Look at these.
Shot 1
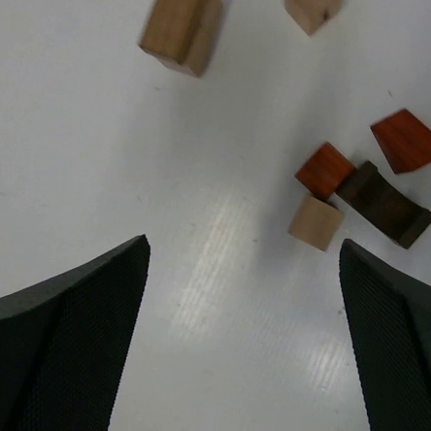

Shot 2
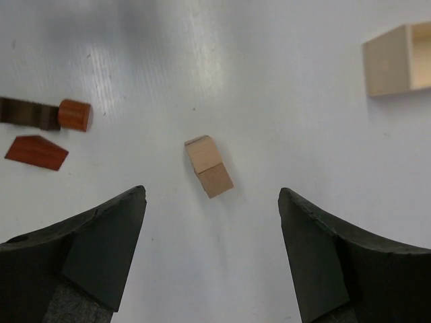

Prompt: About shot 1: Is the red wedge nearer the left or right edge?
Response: right

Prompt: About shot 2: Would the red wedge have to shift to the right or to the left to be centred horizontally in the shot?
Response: right

